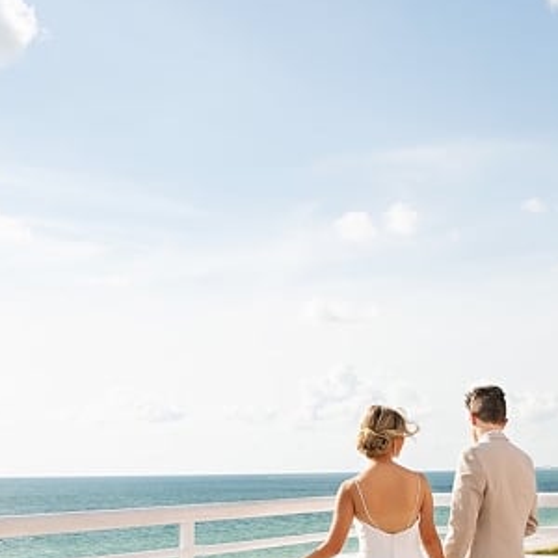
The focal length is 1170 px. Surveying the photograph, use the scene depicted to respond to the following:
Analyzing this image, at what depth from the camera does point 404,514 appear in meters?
4.65

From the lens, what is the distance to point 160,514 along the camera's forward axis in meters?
4.42

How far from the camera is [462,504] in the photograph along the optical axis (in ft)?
16.2

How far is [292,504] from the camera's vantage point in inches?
212

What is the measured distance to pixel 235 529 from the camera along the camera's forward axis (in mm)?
55324

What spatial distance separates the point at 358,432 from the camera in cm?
471

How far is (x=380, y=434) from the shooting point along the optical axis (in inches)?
183
